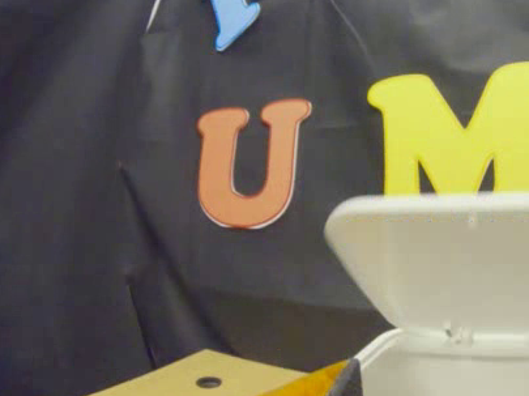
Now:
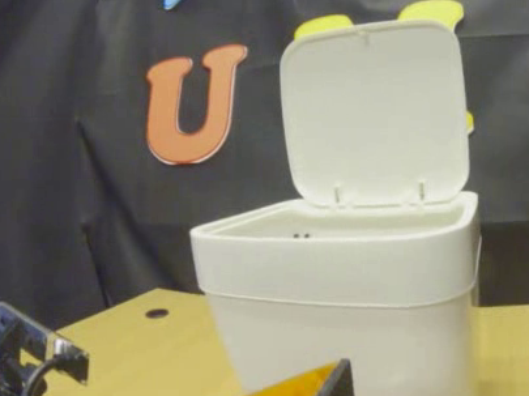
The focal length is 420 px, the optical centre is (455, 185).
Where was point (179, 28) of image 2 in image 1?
[233, 73]
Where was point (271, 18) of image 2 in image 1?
[338, 71]
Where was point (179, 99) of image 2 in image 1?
[234, 156]
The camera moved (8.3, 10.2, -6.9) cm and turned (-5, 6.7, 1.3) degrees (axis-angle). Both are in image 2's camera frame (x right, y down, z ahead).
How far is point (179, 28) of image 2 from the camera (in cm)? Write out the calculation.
Same point in image 1: (233, 73)
Lens distortion: too large to triangulate
Depth ≈ 81.8 cm
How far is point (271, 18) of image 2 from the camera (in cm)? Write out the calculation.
Same point in image 1: (338, 71)
Lens distortion: too large to triangulate
Depth ≈ 79.2 cm
